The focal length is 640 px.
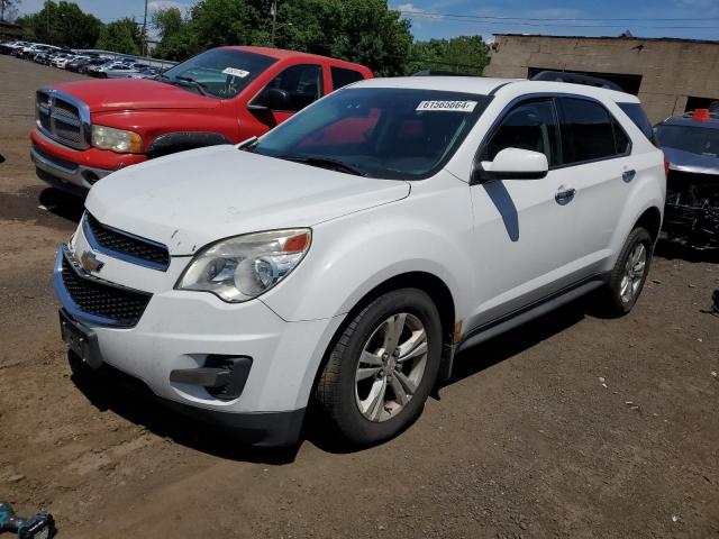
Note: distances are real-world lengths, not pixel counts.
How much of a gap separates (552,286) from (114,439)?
275 cm

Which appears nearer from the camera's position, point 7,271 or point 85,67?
point 7,271

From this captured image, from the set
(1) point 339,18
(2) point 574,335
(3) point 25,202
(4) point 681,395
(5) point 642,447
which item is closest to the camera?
(5) point 642,447

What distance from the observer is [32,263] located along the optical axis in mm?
5133

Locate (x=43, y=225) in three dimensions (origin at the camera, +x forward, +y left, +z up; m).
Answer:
(6.18, 3.04, 0.43)

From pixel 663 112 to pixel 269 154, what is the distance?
116 feet

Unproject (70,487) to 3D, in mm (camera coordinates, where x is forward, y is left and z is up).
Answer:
(2670, 1199, -906)

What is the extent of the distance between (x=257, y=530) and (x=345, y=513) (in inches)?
14.7

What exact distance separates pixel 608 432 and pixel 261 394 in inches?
82.7

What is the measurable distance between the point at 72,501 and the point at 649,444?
9.58 feet

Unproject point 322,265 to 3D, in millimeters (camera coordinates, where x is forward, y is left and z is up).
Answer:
(2662, 151, 16)

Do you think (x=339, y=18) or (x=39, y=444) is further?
(x=339, y=18)

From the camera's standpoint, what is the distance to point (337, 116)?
420cm

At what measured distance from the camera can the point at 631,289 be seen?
5469 millimetres

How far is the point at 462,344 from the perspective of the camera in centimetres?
353

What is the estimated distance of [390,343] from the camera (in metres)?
3.04

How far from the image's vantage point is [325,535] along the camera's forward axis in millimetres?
2553

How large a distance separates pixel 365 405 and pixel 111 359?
45.2 inches

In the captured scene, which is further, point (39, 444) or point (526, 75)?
point (526, 75)

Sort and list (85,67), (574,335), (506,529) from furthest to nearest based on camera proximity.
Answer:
(85,67) > (574,335) > (506,529)

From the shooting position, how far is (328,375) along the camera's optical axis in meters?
2.78

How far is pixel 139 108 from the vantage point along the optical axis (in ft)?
18.8

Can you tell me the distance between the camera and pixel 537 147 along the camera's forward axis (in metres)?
4.02
